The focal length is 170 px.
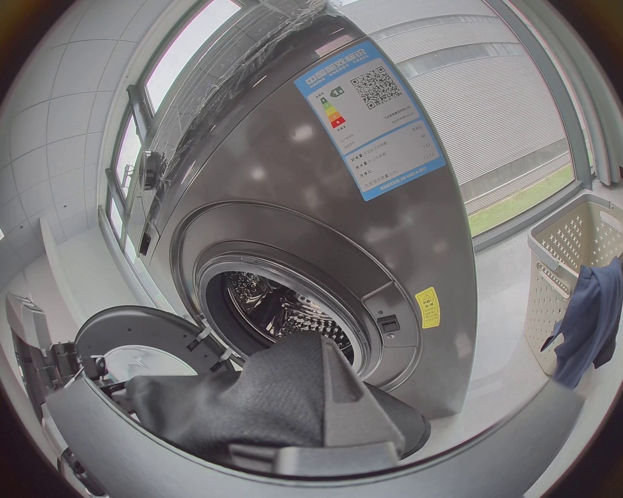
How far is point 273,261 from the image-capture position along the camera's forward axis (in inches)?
7.17

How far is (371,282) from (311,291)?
0.064 meters

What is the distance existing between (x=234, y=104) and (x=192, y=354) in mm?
451

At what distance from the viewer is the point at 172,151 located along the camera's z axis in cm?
14.0

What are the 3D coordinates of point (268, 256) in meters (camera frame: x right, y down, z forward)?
(-0.049, 0.010, 0.184)

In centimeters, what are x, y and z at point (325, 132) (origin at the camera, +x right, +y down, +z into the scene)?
(0.9, -7.9, 10.2)

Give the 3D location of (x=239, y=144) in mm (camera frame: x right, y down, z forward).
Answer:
(-62, -89, 123)

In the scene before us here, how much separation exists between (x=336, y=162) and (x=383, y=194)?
39 millimetres

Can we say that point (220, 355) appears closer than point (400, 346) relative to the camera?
No

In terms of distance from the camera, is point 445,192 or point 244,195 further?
point 244,195

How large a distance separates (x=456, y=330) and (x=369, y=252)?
14.0cm

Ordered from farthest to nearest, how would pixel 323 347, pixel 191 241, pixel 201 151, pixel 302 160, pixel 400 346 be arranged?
pixel 191 241, pixel 400 346, pixel 201 151, pixel 302 160, pixel 323 347

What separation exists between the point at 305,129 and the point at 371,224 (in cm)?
8.4

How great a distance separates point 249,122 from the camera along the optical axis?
112 mm

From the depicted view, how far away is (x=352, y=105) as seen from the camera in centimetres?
8.8

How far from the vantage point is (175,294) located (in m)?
0.307

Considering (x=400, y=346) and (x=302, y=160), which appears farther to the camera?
(x=400, y=346)

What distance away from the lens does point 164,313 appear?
285 millimetres

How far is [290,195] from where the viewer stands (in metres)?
0.131

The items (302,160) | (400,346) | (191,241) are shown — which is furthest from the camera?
(191,241)

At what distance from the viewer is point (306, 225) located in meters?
0.150

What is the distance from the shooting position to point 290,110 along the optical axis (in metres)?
0.100

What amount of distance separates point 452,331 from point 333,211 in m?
0.182
